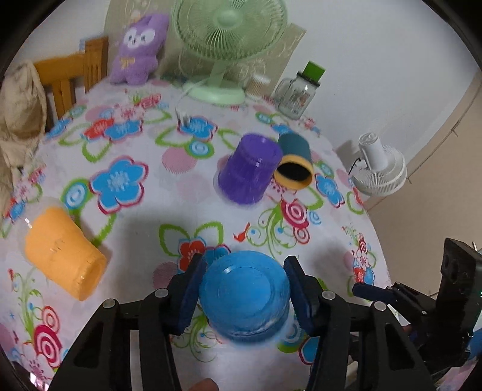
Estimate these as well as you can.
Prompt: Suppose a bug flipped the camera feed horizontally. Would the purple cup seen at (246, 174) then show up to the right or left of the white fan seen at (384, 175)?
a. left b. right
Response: b

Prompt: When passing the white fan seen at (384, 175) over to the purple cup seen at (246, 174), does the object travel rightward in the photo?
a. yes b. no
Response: b

